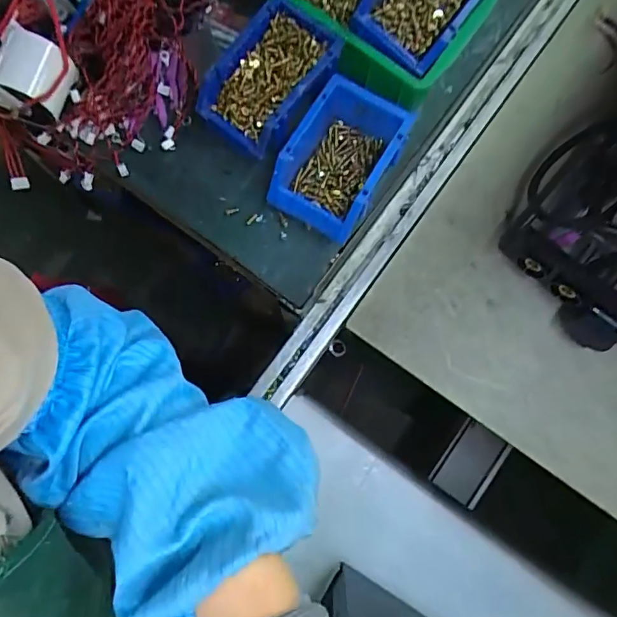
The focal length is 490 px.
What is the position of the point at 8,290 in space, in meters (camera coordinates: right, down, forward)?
(-0.144, -0.009, 0.236)

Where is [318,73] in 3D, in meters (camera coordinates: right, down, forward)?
(0.012, -0.282, 0.589)

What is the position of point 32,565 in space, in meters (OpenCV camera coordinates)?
(-0.115, 0.107, 0.205)

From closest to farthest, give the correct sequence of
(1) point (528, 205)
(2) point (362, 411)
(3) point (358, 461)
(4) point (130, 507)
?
1. (4) point (130, 507)
2. (3) point (358, 461)
3. (1) point (528, 205)
4. (2) point (362, 411)

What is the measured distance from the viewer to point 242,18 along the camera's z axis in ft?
2.187

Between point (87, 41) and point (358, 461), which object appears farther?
point (87, 41)

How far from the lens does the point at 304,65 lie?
0.610 meters

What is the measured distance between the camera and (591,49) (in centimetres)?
67.3

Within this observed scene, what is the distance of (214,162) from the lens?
0.611 m

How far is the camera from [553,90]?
679mm

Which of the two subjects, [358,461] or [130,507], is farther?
[358,461]

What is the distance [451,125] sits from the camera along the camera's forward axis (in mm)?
656

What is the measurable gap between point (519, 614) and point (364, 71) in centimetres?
63.3

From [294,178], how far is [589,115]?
418 mm

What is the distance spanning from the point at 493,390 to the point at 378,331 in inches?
6.01

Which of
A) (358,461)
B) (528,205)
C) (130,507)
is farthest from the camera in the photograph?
(528,205)

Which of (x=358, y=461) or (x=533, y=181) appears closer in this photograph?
(x=358, y=461)

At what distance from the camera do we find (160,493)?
9.19 inches

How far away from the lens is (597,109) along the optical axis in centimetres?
66.3

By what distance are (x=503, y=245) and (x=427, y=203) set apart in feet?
0.354

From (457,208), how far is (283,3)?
331 mm

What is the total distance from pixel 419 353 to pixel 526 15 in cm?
50.3

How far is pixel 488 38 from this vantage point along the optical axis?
0.658 meters
